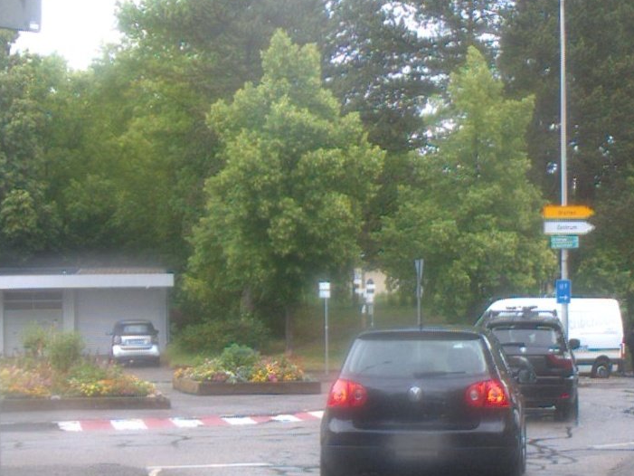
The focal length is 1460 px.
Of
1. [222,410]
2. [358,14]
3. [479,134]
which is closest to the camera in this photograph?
[222,410]

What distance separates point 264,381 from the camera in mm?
28986

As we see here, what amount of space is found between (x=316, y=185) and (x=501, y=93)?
45.5 ft

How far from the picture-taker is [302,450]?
676 inches

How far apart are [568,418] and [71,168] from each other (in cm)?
5455

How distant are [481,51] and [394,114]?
33.9 feet

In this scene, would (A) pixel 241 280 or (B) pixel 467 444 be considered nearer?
(B) pixel 467 444

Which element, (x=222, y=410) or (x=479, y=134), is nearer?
(x=222, y=410)

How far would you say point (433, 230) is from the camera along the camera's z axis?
5083 centimetres

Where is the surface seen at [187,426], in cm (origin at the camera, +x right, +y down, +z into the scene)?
(-193, 267, 2160)

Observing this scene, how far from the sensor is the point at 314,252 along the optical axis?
48.5 m

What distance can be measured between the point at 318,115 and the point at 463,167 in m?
6.09

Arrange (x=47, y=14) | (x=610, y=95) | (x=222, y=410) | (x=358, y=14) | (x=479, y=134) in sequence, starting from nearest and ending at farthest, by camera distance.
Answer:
(x=47, y=14), (x=222, y=410), (x=479, y=134), (x=610, y=95), (x=358, y=14)

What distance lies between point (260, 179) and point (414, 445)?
118ft

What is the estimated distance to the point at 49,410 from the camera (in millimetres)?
23901

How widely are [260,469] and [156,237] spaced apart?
59.7 m

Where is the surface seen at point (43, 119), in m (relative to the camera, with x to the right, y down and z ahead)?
(-13.81, -5.65, 74.55)

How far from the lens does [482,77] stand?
53.4 m

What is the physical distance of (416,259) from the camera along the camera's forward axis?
53.1 metres

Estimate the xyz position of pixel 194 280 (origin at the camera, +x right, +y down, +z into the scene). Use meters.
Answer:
(-5.24, 1.72, 62.67)

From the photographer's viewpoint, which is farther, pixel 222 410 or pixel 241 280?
pixel 241 280

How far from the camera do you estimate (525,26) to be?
67802 mm

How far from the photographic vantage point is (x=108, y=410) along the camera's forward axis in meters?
23.9
